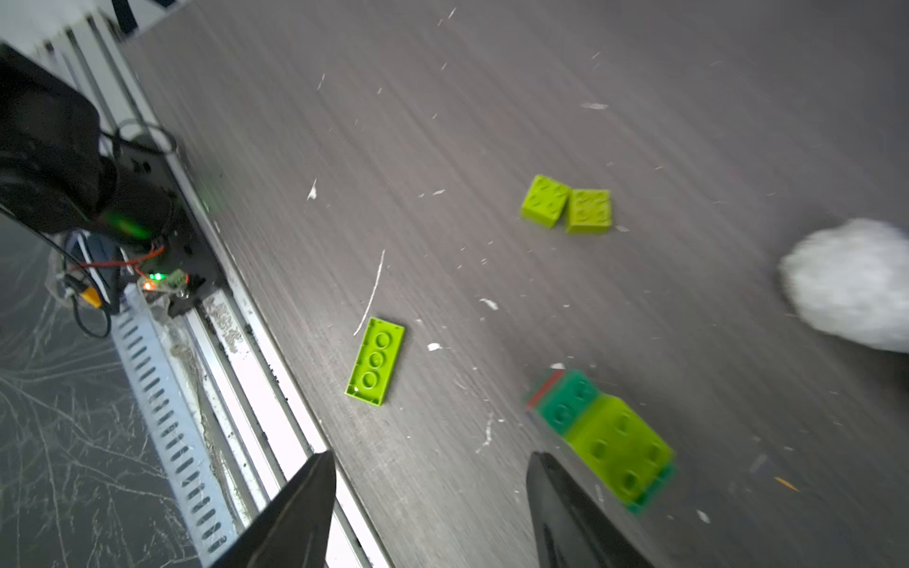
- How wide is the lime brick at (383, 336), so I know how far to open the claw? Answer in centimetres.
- Looks like 3.2 cm.
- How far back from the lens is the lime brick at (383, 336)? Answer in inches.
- Around 11.0 in.
